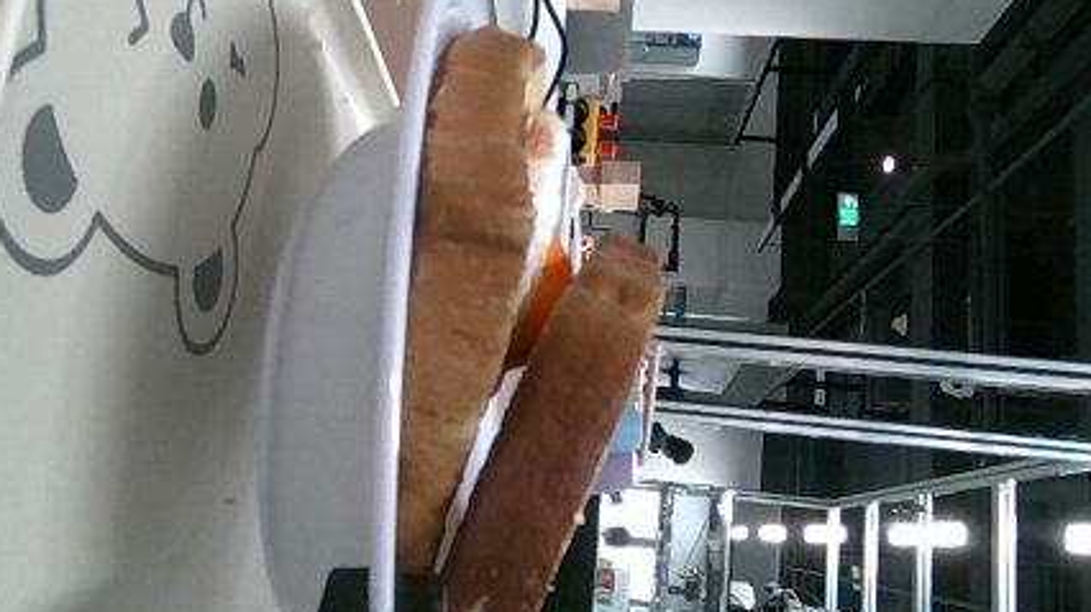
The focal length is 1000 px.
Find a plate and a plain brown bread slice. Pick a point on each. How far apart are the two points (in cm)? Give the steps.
Plate: pixel (331, 372), depth ≈ 15.9 cm
Plain brown bread slice: pixel (572, 398), depth ≈ 16.1 cm
Offset across the image ≈ 3.9 cm
Depth offset = 16.1 − 15.9 = 0.2 cm
Distance = √(offset across the image² + depth offset²) = √(3.9² + 0.2²) = 3.9 cm
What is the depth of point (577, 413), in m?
0.161
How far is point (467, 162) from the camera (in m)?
0.148
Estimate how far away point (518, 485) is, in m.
0.163
